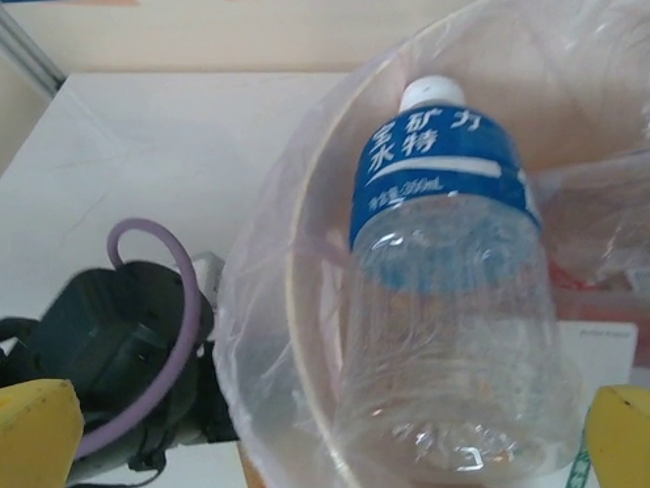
Query: The thin plastic liner at (x=256, y=341) is it farther from camera than the surface at (x=105, y=1)?
Options: Yes | No
Result: No
Query: What depth does the camera see the blue label at (x=443, y=171) at?
Options: 25.0 centimetres | 37.2 centimetres | 16.9 centimetres
Result: 16.9 centimetres
Query: Quick check: how far is the blue label at (x=443, y=171) from the thin plastic liner at (x=256, y=341)?
Options: 4.8 centimetres | 14.4 centimetres | 8.3 centimetres | 2.8 centimetres
Result: 8.3 centimetres
Query: Estimate, in the real 3D scene, the distance from the surface at (x=104, y=261) to the surface at (x=198, y=319).
Options: 41.0 centimetres | 22.4 centimetres
Result: 41.0 centimetres
Query: I want to know how far the surface at (x=267, y=311) is from the camera.
Options: 17.7 centimetres | 25.7 centimetres
Result: 17.7 centimetres
Query: As seen in the photo, which lies farther from the camera: the surface at (x=198, y=319) or the surface at (x=270, y=64)?
Options: the surface at (x=198, y=319) | the surface at (x=270, y=64)
Result: the surface at (x=270, y=64)
Query: What distance separates the surface at (x=104, y=261) from the camera?
Options: 97.6 centimetres | 60.9 centimetres | 156.5 centimetres
Result: 60.9 centimetres
